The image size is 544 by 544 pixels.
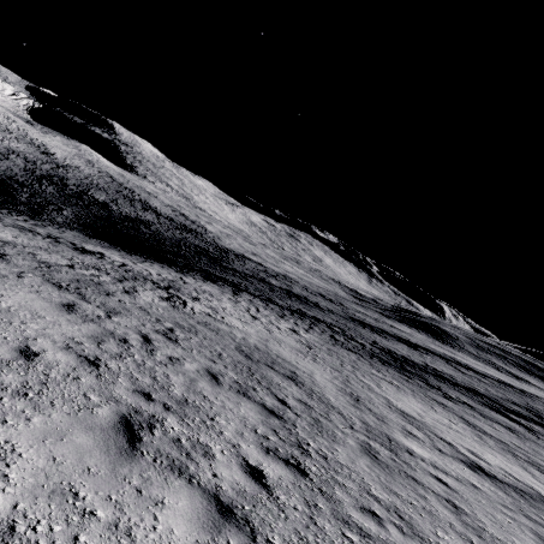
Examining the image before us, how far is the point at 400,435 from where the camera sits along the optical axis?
37.9ft

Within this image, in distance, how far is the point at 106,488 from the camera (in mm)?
3887

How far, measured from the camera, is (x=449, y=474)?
9.81m

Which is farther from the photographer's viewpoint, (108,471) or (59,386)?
(59,386)

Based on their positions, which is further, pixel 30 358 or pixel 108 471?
pixel 30 358

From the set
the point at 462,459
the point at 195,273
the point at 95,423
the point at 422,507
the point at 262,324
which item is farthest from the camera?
the point at 195,273

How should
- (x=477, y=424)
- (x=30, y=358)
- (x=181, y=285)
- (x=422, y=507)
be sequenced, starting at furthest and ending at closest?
(x=181, y=285) > (x=477, y=424) > (x=422, y=507) > (x=30, y=358)

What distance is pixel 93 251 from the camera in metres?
29.1

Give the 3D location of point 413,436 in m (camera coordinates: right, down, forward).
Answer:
(4.51, 5.29, 12.14)

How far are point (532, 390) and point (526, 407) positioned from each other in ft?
66.4

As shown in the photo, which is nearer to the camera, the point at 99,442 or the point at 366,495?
the point at 99,442

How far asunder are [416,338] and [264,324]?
45.7 m

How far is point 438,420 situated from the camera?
16670 mm

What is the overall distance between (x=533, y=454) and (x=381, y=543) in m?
16.9

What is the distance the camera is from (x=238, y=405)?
8.01 metres

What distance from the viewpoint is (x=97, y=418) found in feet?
16.8

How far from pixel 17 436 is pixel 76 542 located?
1557 millimetres

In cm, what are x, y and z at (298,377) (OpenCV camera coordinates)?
(91, 371, 1322)

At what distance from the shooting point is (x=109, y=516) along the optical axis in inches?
139

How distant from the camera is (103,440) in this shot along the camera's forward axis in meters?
4.70

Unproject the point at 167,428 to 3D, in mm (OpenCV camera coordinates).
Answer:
(-1590, 2388, 5719)

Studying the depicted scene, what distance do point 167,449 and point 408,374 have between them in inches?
966

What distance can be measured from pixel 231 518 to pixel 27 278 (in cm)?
983
